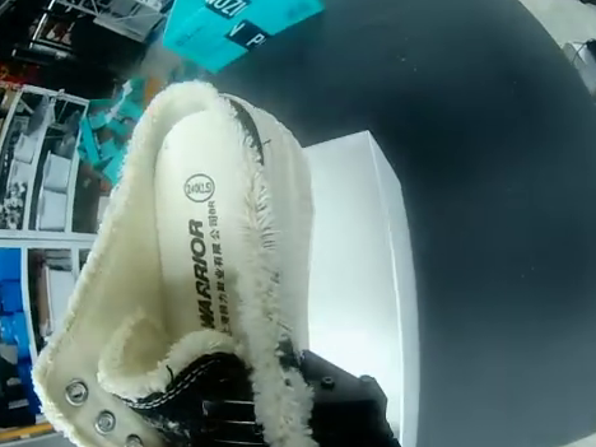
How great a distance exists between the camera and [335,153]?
0.204 m

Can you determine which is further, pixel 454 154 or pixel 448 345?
pixel 454 154

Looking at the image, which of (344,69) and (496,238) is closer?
(496,238)

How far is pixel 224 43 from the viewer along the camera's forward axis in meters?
0.457

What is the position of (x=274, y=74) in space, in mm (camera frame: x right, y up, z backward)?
(-41, 276, -440)

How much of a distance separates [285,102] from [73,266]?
1838 mm

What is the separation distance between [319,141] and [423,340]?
29.8 cm

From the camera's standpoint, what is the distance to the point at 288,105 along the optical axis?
0.414 metres

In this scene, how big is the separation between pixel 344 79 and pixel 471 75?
19.1cm

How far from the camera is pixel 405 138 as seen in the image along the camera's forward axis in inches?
12.41

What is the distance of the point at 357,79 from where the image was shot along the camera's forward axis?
0.358 meters

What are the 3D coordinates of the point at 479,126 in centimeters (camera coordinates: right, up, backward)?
(22.6, 13.0, -26.7)

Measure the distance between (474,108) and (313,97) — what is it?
0.238 meters

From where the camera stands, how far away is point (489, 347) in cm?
22.9

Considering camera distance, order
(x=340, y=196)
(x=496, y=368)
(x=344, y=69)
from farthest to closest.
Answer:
(x=344, y=69) > (x=496, y=368) > (x=340, y=196)

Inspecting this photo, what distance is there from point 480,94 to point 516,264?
0.719ft

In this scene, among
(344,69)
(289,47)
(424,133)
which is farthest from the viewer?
(289,47)

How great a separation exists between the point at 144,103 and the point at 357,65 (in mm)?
1366

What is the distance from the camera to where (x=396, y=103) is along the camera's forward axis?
325 millimetres

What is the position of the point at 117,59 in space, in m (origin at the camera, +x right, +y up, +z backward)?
(-1.965, 1.936, -2.087)

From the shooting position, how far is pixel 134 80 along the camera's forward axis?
1197 mm

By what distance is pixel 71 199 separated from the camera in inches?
57.07

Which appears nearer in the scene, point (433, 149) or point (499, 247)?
point (499, 247)
